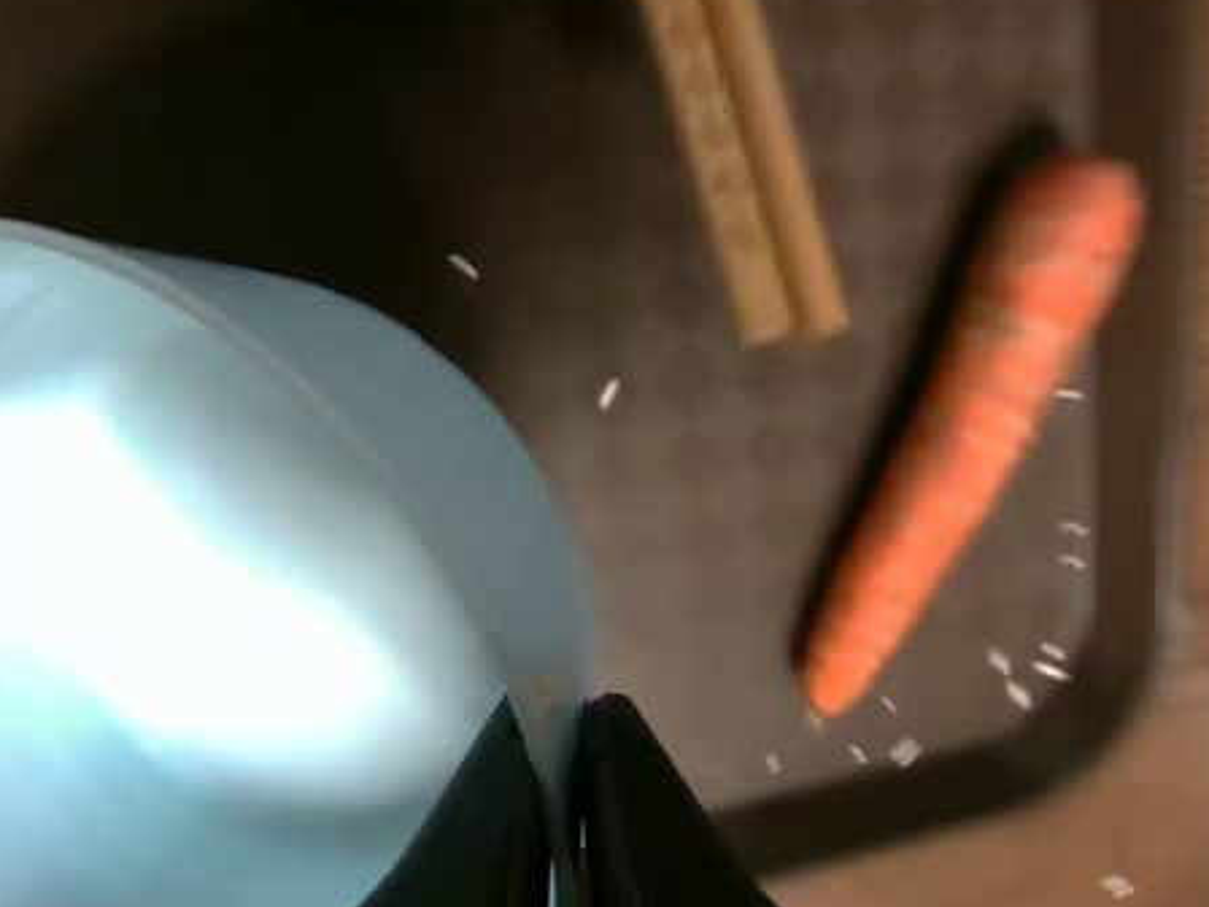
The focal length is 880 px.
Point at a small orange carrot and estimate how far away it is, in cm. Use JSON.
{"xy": [980, 411], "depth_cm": 17.6}
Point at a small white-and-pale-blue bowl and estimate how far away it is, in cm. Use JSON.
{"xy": [95, 562], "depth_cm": 13.7}
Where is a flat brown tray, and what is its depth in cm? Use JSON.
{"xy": [767, 562], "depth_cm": 19.7}
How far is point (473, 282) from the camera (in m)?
0.17
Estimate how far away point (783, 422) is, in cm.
19.2
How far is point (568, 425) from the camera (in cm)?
18.1
